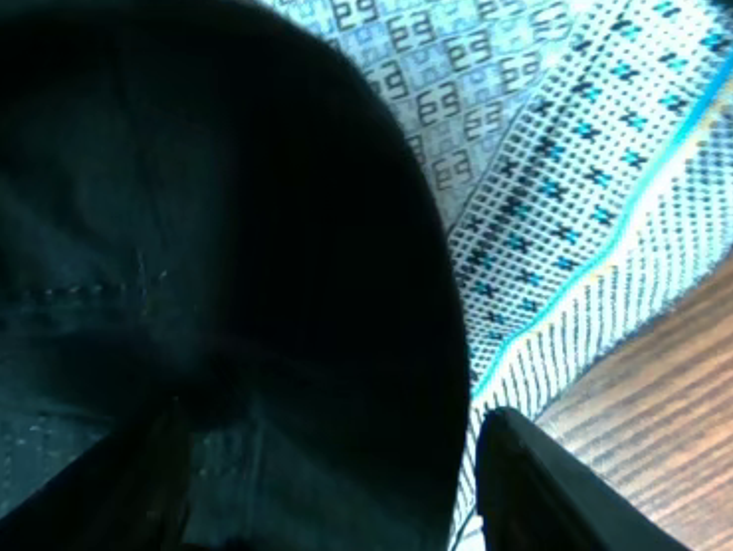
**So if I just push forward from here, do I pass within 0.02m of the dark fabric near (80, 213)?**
No.

